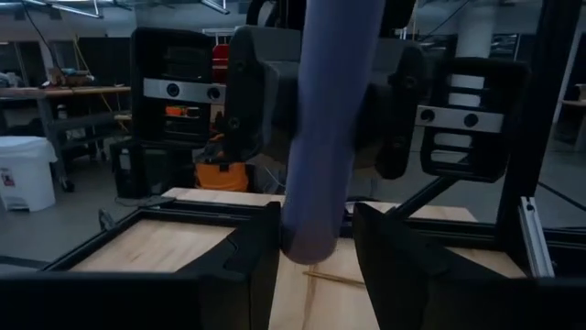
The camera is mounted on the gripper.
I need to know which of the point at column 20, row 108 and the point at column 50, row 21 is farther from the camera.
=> point at column 50, row 21
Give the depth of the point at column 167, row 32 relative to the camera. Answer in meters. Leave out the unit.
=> 0.15
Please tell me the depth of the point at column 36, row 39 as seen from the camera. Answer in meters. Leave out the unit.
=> 4.03
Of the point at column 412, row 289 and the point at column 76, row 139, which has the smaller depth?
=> point at column 412, row 289
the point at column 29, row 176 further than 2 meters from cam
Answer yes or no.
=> Yes
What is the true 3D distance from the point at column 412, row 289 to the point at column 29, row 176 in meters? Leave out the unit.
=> 3.33
